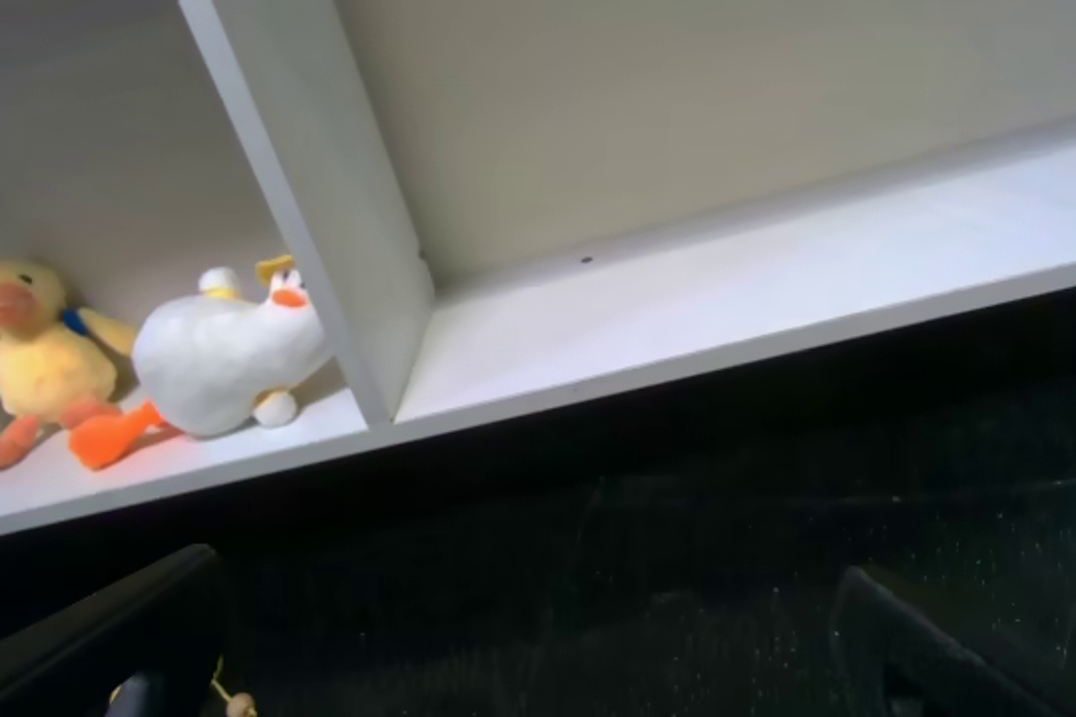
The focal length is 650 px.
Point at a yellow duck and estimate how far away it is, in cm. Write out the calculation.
Pixel: (44, 359)
Edge pixels: (22, 457), (57, 275)
Size in the image = √((57 - 22)² + (457 - 275)²) = 185 px
Actual size ≈ 11.9 cm
Depth = focal length · actual size / size in the image = 650 · 11.9 / 185 = 41.8 cm
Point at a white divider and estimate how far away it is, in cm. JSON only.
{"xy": [273, 40], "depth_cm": 29.2}
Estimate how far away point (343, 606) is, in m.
0.349
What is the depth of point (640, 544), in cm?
33.0
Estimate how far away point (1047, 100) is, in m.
0.461
